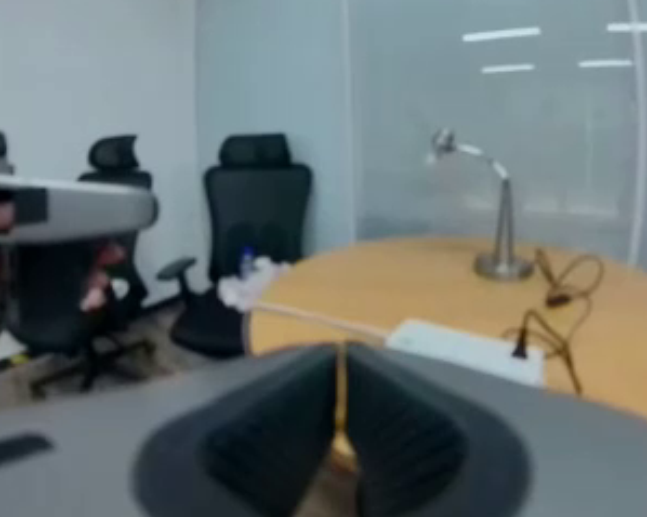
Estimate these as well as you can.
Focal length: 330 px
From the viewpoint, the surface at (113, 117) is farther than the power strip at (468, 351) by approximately 111.1 centimeters.
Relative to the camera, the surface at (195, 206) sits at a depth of 210.3 centimeters.
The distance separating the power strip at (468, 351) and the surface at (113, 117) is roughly 203.1 centimeters.
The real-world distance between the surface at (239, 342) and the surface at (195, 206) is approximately 129.1 centimeters.
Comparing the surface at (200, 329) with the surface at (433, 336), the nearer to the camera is the surface at (433, 336).
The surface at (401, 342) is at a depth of 50.3 centimeters.
